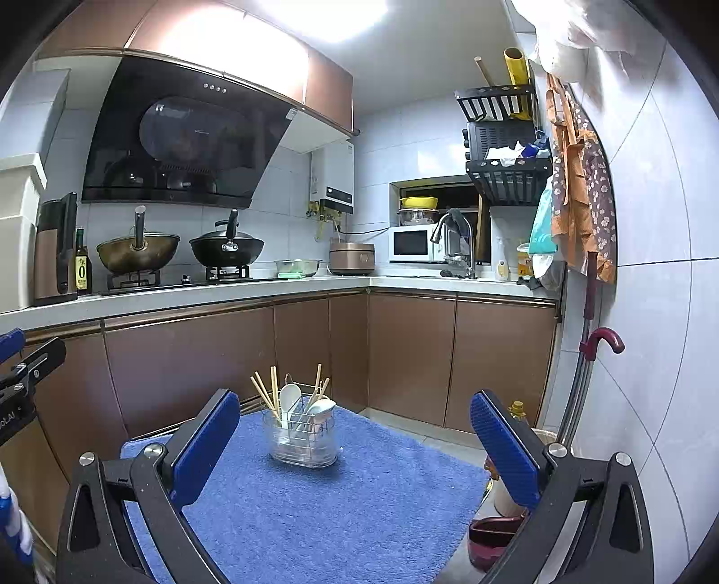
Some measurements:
[request] What's the distance to pixel (229, 508) from the camera position in meters? Answer in a sentence.
[reply] The camera sees pixel (229, 508) at a depth of 0.35m.
[request] Estimate the camera's range to pixel (476, 150). Use meters. Answer in a sentence.
[reply] From where the picture was taken, pixel (476, 150) is about 1.07m away.
[request] Find the depth of pixel (462, 255). Use meters. Answer in a sentence.
[reply] Along the camera's viewing axis, pixel (462, 255) is 1.57m out.
[request] From where this photo was taken, how far away is pixel (337, 383) in meters? Answer in a sentence.
[reply] The distance from the camera to pixel (337, 383) comes out to 1.28m.
[request] What distance separates pixel (484, 238) from the camera in meters? Answer in a sentence.
[reply] The camera depth at pixel (484, 238) is 1.55m.
[request] Determine whether pixel (401, 406) is positioned farther from the camera than pixel (179, 384).
[reply] yes
[request] How distant is pixel (337, 383) from pixel (179, 384) in meters? Answer in a sentence.
[reply] Measured in 3D, the distance from pixel (179, 384) to pixel (337, 383) is 0.76m.
